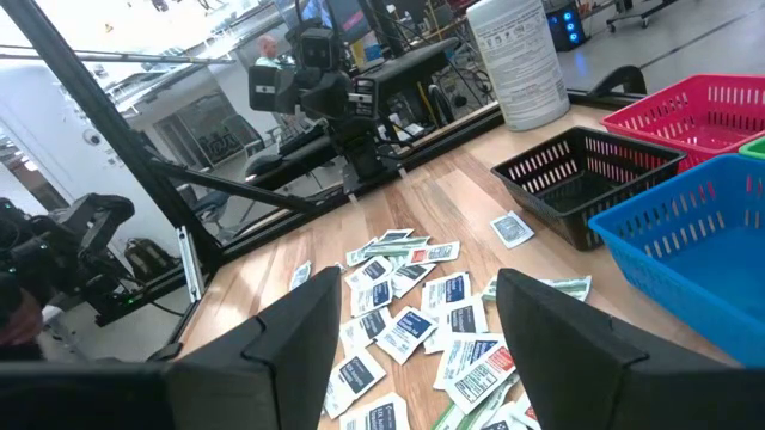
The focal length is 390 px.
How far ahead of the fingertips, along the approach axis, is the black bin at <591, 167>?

About 321 mm.

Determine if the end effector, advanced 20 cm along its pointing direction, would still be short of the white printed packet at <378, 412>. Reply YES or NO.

NO.

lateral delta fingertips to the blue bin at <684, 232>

Right: 215 mm.

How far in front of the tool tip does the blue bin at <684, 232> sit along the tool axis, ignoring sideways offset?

About 170 mm.

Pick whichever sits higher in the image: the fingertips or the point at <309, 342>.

The fingertips.

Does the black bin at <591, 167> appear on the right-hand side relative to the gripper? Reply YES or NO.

YES.

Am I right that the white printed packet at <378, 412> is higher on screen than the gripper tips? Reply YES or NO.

NO.

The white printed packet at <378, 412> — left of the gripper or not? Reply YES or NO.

YES.

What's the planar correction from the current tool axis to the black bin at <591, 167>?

Right: 219 mm, down: 44 mm.

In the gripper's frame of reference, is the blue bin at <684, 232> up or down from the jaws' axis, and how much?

Down: 57 mm.

